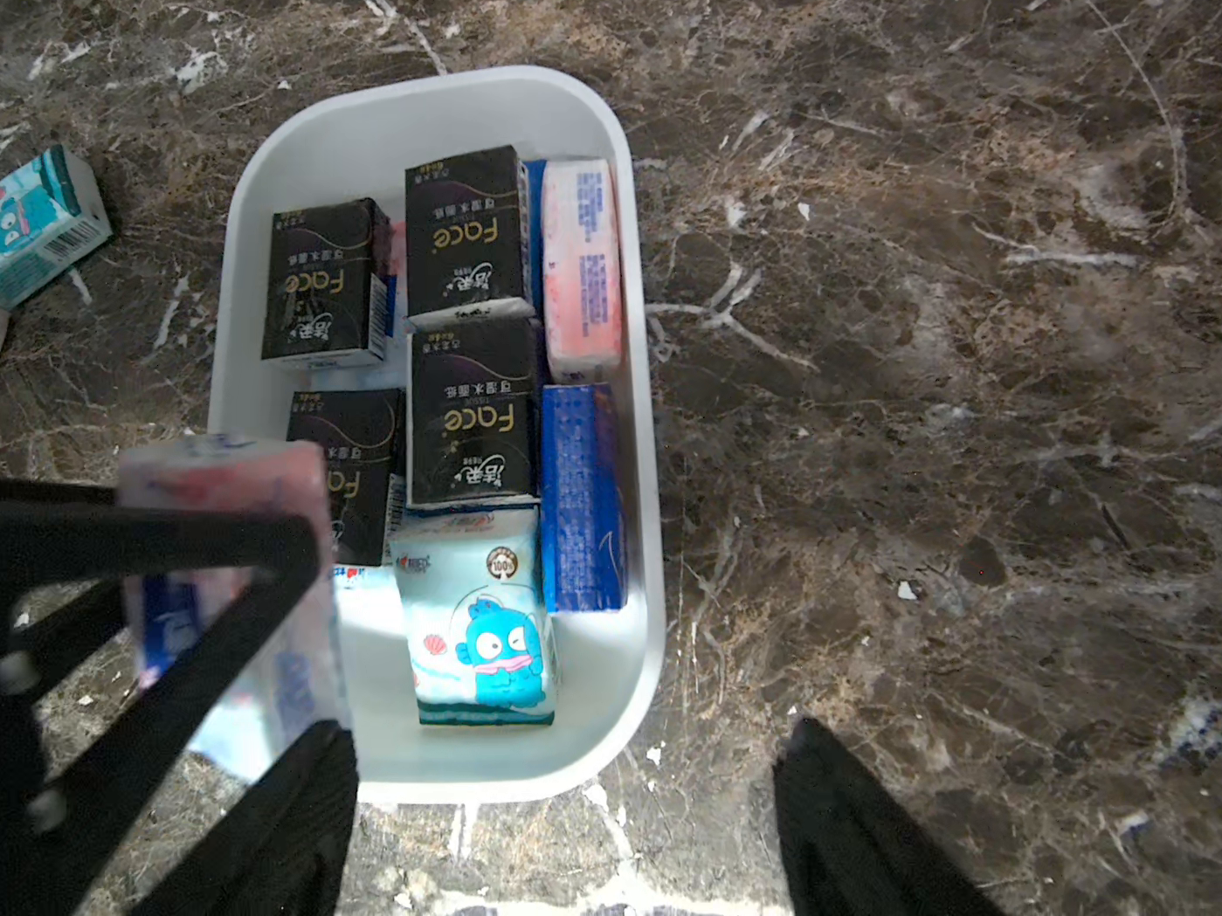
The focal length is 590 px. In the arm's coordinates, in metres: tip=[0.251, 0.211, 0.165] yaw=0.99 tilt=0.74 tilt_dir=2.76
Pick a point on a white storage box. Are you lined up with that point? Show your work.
White storage box: at (341, 149)
Where the gripper would land, going straight down: (621, 649)
Gap right in the picture: about -0.115 m
Gap up in the picture: about 0.190 m
Picture right, in the arm's axes = (cos(yaw), sin(yaw)) = (cos(0.99), sin(0.99)) = (0.549, 0.836)
Picture up, in the arm's axes = (-sin(yaw), cos(yaw)) = (-0.836, 0.549)
Move = gap right * picture right + gap up * picture up = -0.115 * (0.549, 0.836) + 0.190 * (-0.836, 0.549) = (-0.222, 0.008) m
Goal = tip + move = (0.251, 0.211) + (-0.222, 0.008) = (0.029, 0.219) m
Distance to move = sqrt((-0.222)^2 + 0.008^2) = 0.222 m
Lined up (within 0.02 m)? 0.222 >= 0.02, so no
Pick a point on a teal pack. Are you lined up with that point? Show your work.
Teal pack: at (470, 572)
Where the gripper would land, going straight down: (621, 649)
Gap right in the picture: about -0.049 m
Gap up in the picture: about 0.026 m
Picture right, in the arm's axes = (cos(yaw), sin(yaw)) = (cos(0.99), sin(0.99)) = (0.549, 0.836)
Picture up, in the arm's axes = (-sin(yaw), cos(yaw)) = (-0.836, 0.549)
Move = gap right * picture right + gap up * picture up = -0.049 * (0.549, 0.836) + 0.026 * (-0.836, 0.549) = (-0.049, -0.027) m
Goal = tip + move = (0.251, 0.211) + (-0.049, -0.027) = (0.202, 0.184) m
Distance to move = sqrt((-0.049)^2 + (-0.027)^2) = 0.056 m
Lined up (within 0.02 m)? 0.056 >= 0.02, so no
